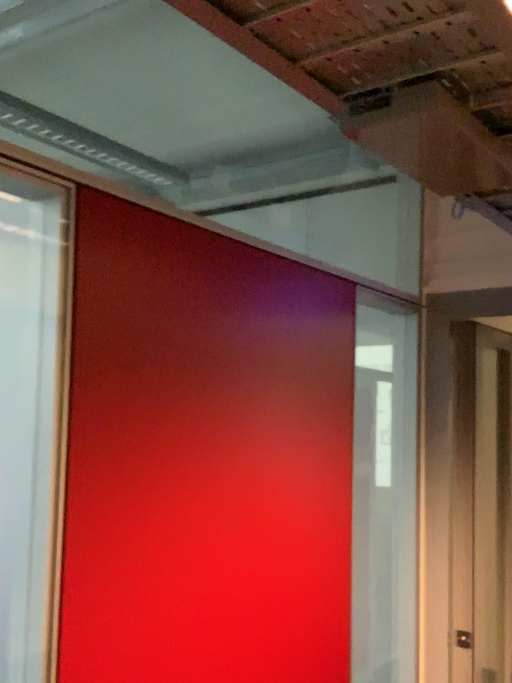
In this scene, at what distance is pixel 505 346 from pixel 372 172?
80 centimetres

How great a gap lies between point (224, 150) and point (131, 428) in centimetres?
238

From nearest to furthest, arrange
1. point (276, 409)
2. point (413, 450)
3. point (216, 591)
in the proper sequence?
point (216, 591), point (276, 409), point (413, 450)

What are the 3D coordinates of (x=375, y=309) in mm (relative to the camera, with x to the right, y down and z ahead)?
(386, -101, 2584)

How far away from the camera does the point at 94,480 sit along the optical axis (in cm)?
140

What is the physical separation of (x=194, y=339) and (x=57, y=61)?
2479mm

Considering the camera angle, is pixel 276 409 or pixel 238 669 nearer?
pixel 238 669

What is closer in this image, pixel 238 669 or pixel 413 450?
pixel 238 669

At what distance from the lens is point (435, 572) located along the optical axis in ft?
8.46

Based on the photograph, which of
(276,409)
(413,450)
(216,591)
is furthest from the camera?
(413,450)

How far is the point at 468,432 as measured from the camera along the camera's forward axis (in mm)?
2695

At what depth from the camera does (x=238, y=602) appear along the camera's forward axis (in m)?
1.74

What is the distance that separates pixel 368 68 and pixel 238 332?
648mm

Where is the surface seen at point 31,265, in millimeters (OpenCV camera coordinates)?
(-404, -137, 1429)

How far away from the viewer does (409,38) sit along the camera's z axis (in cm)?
126

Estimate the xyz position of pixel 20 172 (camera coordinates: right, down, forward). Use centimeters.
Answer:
(-39, -28, 133)

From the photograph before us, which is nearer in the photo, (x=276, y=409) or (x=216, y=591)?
(x=216, y=591)

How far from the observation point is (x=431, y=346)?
8.79 ft

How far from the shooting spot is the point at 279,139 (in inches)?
139

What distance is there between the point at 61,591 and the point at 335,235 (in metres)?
1.73

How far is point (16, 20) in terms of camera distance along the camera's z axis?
325 cm

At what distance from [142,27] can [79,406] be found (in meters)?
2.36

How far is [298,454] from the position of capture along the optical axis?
1959mm
